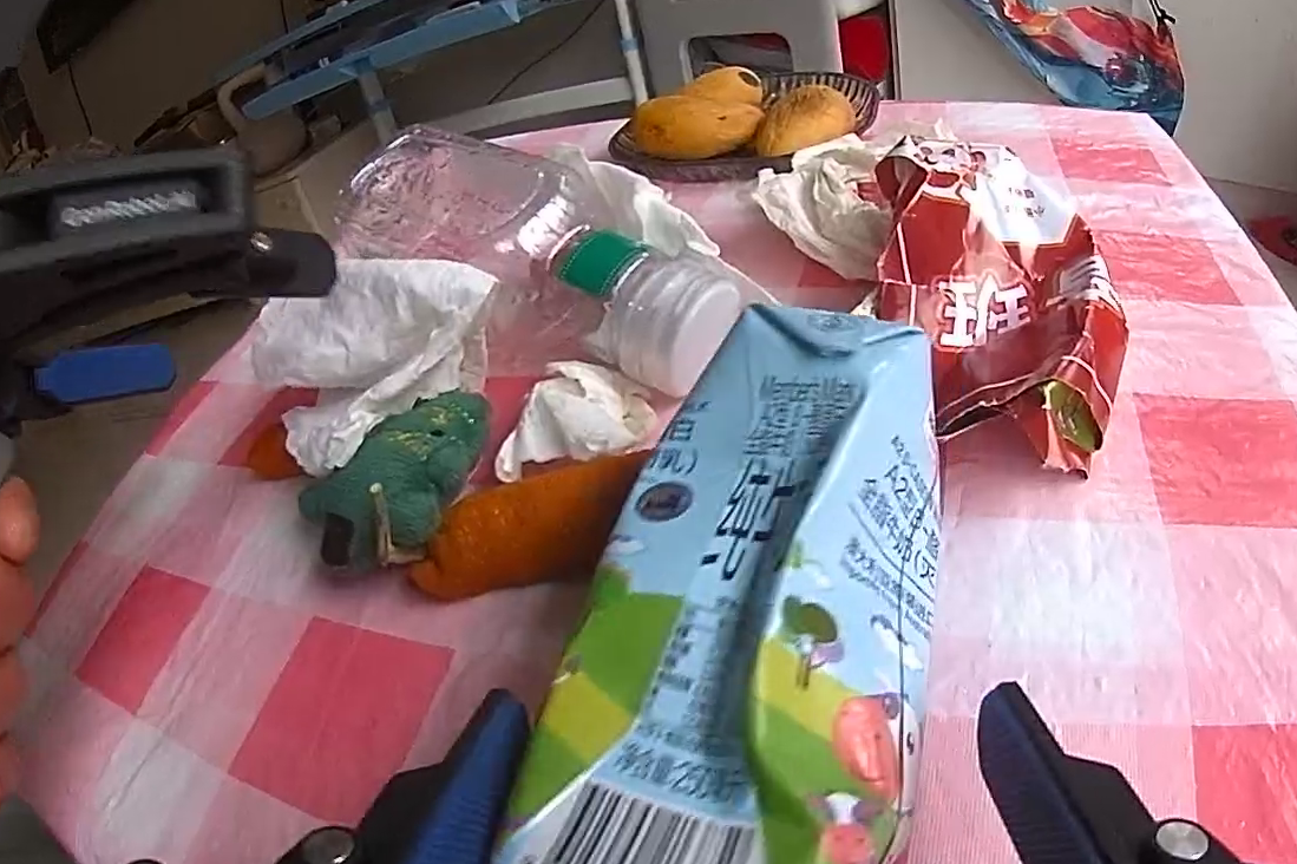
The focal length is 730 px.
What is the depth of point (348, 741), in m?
0.152
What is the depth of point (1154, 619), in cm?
14.4
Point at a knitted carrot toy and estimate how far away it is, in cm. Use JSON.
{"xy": [519, 525], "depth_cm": 17.2}
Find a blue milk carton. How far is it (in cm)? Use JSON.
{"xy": [755, 643], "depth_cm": 9.9}
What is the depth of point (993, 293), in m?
0.206
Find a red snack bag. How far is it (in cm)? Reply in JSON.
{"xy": [1003, 301], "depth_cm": 20.6}
